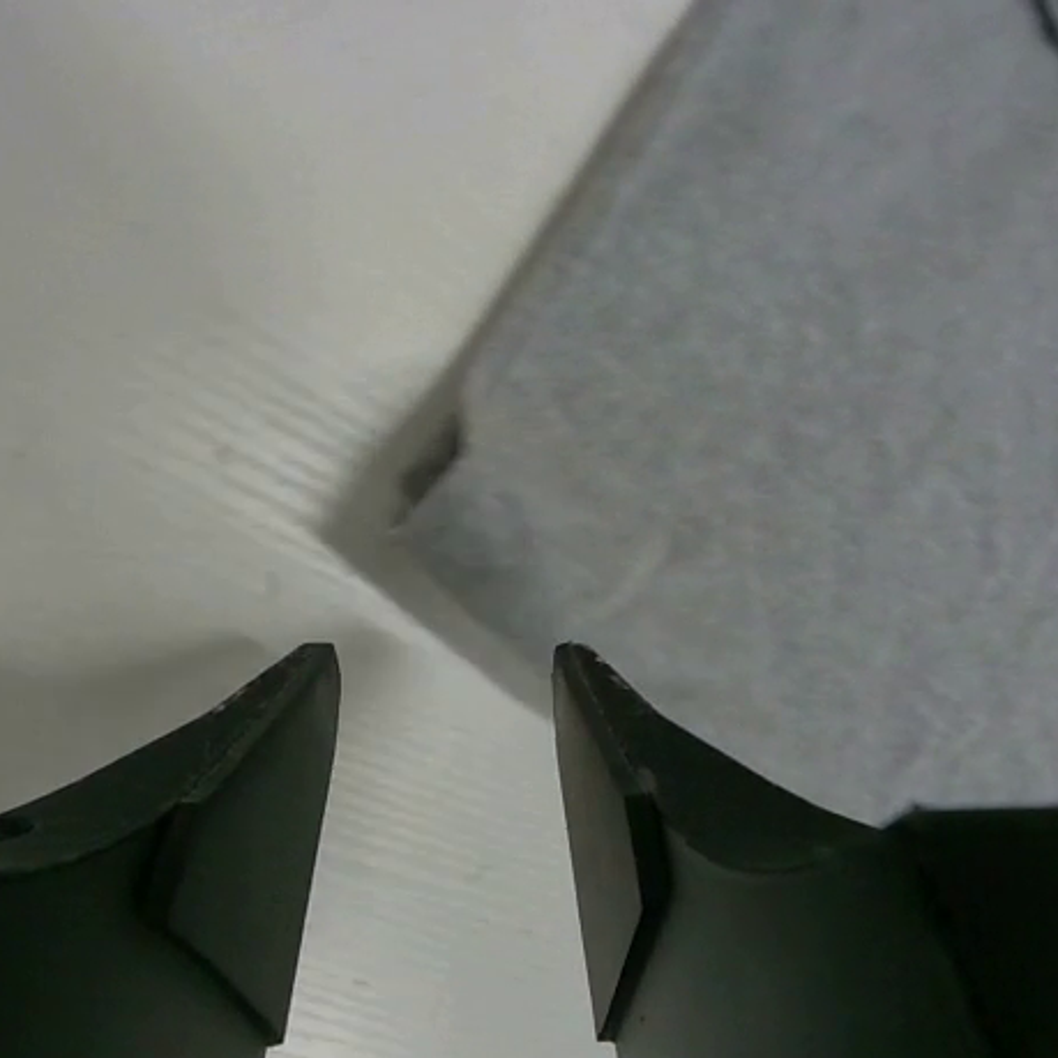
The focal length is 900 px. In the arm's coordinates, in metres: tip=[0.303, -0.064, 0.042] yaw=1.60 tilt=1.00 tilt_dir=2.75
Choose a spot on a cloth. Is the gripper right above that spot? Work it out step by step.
Cloth: pixel (842, 409)
Where the gripper would land: (369, 652)
Offset right in the picture ≈ 0.135 m
Offset up in the picture ≈ 0.056 m
Picture right, in the arm's axes = (cos(yaw), sin(yaw)) = (cos(1.60), sin(1.60)) = (-0.029, 1.000)
Picture up, in the arm's axes = (-sin(yaw), cos(yaw)) = (-1.000, -0.029)
Move = offset right * picture right + offset up * picture up = 0.135 * (-0.029, 1.000) + 0.056 * (-1.000, -0.029) = (-0.060, 0.133) m
Target = tip + move = (0.303, -0.064) + (-0.060, 0.133) = (0.243, 0.069) m
Distance to move = sqrt((-0.060)^2 + 0.133^2) = 0.146 m
Lined up (within 0.02 m)? 0.146 >= 0.02, so no
